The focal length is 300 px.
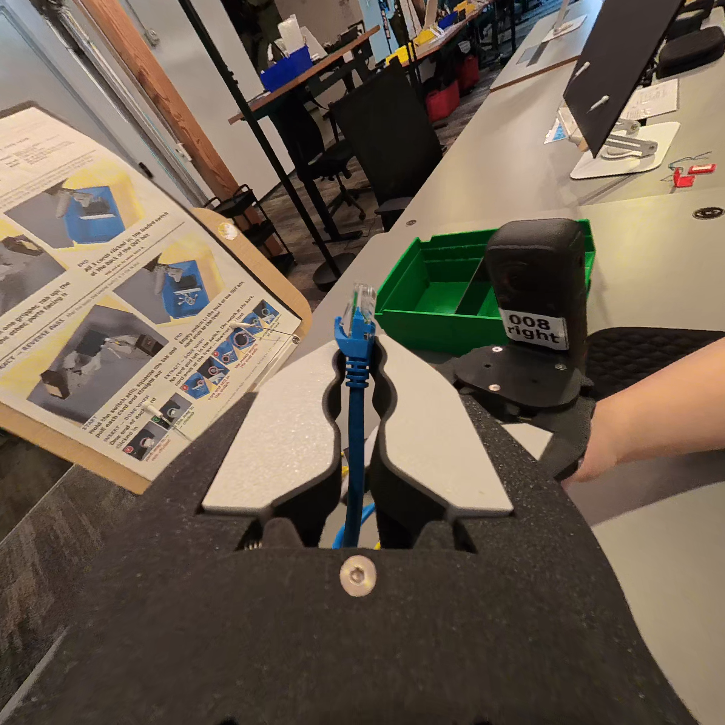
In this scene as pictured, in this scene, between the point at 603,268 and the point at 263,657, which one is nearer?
the point at 263,657

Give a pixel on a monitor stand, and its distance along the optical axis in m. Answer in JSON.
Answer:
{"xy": [623, 157], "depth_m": 0.717}

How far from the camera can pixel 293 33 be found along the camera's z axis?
1801 mm

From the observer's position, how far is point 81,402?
325 mm

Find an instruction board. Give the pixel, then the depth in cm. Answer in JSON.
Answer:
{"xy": [137, 313], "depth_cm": 36.2}

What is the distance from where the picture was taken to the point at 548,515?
6.2 cm

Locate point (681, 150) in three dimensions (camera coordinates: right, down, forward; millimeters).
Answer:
(690, -460, 658)

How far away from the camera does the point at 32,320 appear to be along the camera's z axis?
30.9 cm

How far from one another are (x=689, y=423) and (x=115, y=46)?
3.391 metres

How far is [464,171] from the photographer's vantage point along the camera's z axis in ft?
3.399

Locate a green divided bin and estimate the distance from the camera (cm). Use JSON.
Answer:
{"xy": [427, 290], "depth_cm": 64.3}

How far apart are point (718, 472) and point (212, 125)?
19.163 feet

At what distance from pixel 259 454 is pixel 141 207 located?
1.469ft

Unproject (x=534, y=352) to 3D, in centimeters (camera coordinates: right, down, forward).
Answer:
(11.3, -0.6, 20.1)

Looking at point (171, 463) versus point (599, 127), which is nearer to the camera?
point (171, 463)

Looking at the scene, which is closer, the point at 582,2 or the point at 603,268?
the point at 603,268

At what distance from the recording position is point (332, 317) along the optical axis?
724 millimetres

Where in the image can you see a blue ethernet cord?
(355, 431)

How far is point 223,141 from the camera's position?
4.456 m

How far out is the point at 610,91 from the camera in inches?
22.57

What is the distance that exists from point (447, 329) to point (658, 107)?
0.969 metres

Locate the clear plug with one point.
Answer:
[361, 302]
